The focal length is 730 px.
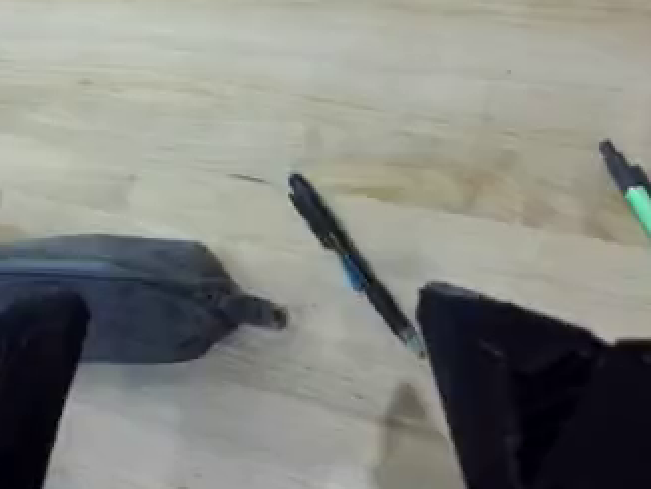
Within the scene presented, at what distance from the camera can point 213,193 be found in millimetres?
515

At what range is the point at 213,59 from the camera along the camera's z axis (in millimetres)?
547

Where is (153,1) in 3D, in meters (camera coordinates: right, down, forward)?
(-0.139, -0.196, 0.579)

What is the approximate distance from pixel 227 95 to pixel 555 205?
240mm

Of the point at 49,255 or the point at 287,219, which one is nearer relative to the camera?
the point at 49,255

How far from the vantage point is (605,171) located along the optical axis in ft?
1.466

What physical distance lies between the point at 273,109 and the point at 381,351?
189 millimetres

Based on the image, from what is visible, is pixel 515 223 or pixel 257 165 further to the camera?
pixel 257 165

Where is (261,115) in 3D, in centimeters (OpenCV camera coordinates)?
(-4.7, -9.2, 52.2)

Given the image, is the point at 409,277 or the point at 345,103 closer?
the point at 409,277

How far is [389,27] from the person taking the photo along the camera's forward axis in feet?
1.683

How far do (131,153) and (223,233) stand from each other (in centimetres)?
10.5

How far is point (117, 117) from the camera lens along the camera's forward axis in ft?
1.827

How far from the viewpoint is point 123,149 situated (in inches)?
21.54

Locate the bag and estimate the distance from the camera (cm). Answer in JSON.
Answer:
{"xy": [135, 313], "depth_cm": 44.4}

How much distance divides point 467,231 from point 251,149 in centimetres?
16.1

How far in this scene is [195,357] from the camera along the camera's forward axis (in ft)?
1.572

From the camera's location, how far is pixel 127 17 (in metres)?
0.582
